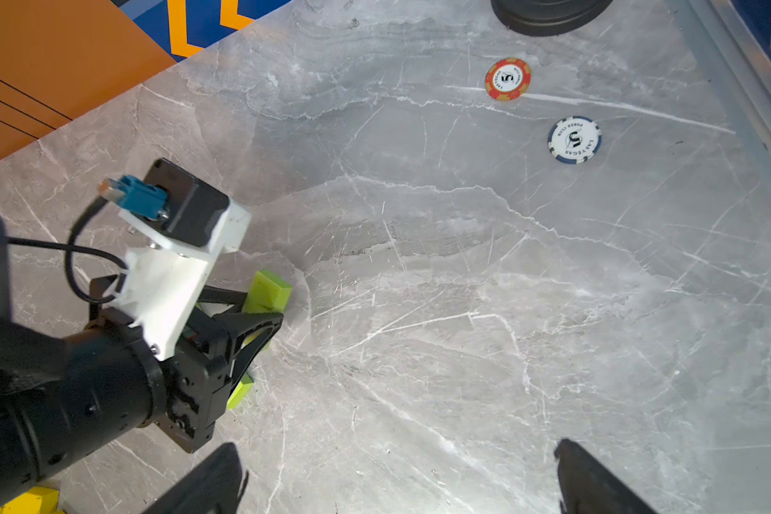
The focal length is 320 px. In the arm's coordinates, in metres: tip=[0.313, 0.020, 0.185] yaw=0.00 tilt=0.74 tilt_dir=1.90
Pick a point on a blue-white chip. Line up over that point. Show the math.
Blue-white chip: at (573, 139)
Spot straight below the gripper: (461, 396)
Offset right in the picture ≈ 0.101 m
Offset up in the picture ≈ 0.196 m
Picture right, in the arm's axes = (cos(yaw), sin(yaw)) = (cos(0.00), sin(0.00)) = (1.000, 0.000)
Picture up, in the arm's axes = (-sin(yaw), cos(yaw)) = (0.000, 1.000)
Move = offset right × picture right + offset up × picture up = 0.101 × (1.000, 0.000) + 0.196 × (0.000, 1.000) = (0.101, 0.196) m
Goal = tip + move = (0.313, 0.020) + (0.101, 0.196) = (0.414, 0.216) m
Length of the move = √(0.101² + 0.196²) = 0.220 m
Lined up already (within 0.02 m)? 0.220 ≥ 0.02, so no
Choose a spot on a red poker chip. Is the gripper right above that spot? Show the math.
Red poker chip: at (508, 79)
Spot straight below the gripper: (461, 396)
Offset right in the picture ≈ 0.054 m
Offset up in the picture ≈ 0.264 m
Picture right, in the arm's axes = (cos(yaw), sin(yaw)) = (cos(0.00), sin(0.00)) = (1.000, 0.000)
Picture up, in the arm's axes = (-sin(yaw), cos(yaw)) = (0.000, 1.000)
Move = offset right × picture right + offset up × picture up = 0.054 × (1.000, 0.000) + 0.264 × (0.000, 1.000) = (0.054, 0.264) m
Goal = tip + move = (0.313, 0.020) + (0.054, 0.264) = (0.367, 0.284) m
Length of the move = √(0.054² + 0.264²) = 0.269 m
Lined up (within 0.02 m)? 0.269 ≥ 0.02, so no
